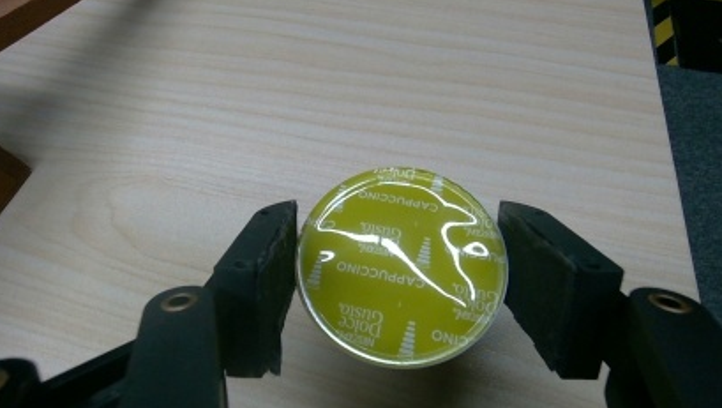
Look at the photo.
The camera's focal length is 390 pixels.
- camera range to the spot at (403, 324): 76 millimeters.
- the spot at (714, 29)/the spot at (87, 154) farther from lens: The spot at (714, 29).
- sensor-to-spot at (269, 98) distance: 172 millimeters.
